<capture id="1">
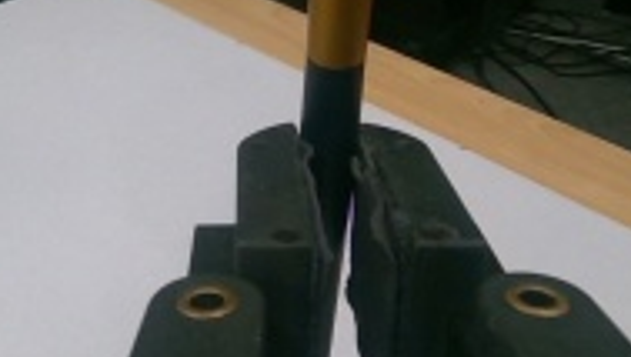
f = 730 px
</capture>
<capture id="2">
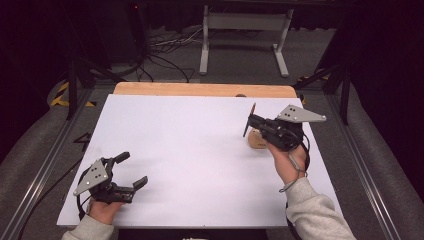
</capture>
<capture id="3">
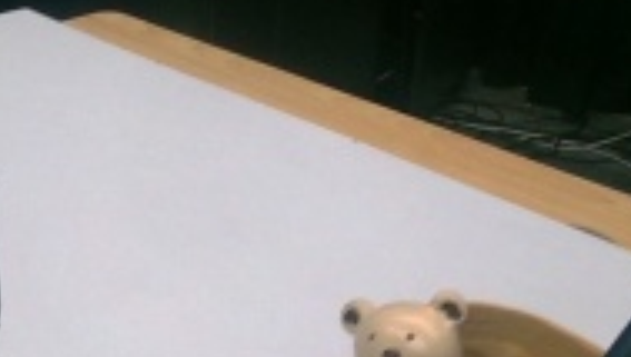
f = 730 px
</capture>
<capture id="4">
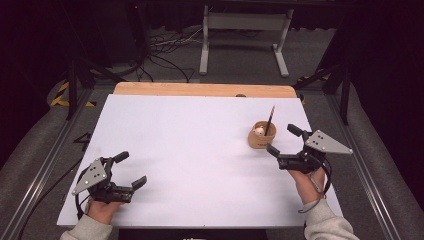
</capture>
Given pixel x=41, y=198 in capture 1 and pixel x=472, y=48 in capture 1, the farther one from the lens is pixel x=472, y=48 in capture 1.
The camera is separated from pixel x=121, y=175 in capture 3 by 17.4 in.
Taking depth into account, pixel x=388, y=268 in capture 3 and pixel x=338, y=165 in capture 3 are 4.2 in apart.
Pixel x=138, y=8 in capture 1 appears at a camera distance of 23.8 in.
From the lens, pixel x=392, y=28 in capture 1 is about 70.6 in away.
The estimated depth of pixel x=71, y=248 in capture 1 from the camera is 15.1 in.
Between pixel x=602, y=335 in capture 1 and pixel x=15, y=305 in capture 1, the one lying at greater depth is pixel x=15, y=305 in capture 1.
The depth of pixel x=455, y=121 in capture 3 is 82.9 in.
